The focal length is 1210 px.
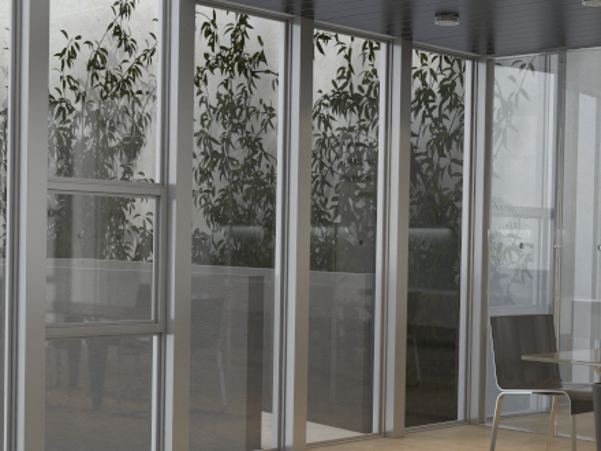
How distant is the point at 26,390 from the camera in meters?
6.30

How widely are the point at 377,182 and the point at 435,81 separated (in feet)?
3.07

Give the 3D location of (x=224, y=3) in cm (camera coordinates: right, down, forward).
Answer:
(-43, -129, 725)

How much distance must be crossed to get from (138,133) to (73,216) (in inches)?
24.5

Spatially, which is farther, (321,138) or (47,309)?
(321,138)

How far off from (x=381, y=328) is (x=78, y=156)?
2563mm

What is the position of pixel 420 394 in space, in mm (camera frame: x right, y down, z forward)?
(842, 1193, 8500)

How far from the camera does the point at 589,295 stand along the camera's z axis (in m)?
8.09

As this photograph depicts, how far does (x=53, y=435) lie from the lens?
6.53 metres

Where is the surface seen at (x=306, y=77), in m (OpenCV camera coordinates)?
(0.04, -0.91, 7.59)

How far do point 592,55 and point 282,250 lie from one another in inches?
99.4

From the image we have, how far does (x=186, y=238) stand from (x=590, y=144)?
291cm

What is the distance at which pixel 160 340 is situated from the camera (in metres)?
6.99

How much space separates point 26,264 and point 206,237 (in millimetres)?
1240

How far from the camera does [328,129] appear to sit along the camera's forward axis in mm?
7880

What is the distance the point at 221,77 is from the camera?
287 inches

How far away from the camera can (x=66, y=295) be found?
6.59m

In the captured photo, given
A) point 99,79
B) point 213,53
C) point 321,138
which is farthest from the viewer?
point 321,138

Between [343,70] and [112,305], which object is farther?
[343,70]

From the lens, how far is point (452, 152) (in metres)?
8.73

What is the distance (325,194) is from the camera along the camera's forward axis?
25.8 ft

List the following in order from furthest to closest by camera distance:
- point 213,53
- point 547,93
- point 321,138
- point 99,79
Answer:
point 547,93
point 321,138
point 213,53
point 99,79

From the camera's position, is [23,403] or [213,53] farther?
[213,53]
